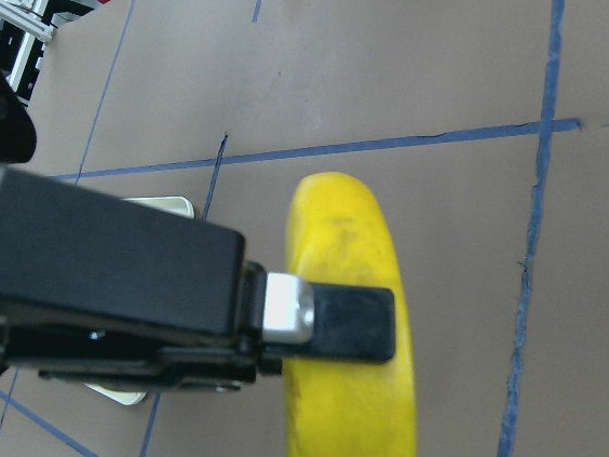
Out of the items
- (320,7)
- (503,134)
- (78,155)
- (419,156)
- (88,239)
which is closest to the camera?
(88,239)

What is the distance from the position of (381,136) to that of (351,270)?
1.264 ft

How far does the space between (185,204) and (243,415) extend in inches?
11.31

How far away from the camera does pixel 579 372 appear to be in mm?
323

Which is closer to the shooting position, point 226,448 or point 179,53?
point 226,448

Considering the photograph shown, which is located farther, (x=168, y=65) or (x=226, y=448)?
(x=168, y=65)

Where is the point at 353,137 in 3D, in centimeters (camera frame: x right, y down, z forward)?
(5.0, -9.3, 51.2)

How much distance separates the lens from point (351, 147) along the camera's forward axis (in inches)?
20.07

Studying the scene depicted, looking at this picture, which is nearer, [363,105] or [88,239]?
[88,239]

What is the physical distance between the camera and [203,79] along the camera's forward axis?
0.735 meters

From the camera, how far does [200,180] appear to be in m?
0.664

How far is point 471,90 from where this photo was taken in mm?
438

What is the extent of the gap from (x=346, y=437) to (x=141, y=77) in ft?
2.824

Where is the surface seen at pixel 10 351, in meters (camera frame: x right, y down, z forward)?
(-0.064, 0.027, 0.109)

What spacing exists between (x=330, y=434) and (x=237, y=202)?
0.501 meters

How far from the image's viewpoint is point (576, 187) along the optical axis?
0.358m

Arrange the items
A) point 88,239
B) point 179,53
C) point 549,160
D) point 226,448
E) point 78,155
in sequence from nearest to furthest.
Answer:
point 88,239 → point 549,160 → point 226,448 → point 179,53 → point 78,155

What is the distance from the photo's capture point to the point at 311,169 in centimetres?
53.8

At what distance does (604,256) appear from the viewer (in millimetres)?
333

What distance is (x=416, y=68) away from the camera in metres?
0.486

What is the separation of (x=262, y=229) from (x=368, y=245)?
17.27 inches

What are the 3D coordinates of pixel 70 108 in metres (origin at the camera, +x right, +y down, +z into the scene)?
(-0.480, -0.247, 1.038)

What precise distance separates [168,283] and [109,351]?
1.03 inches
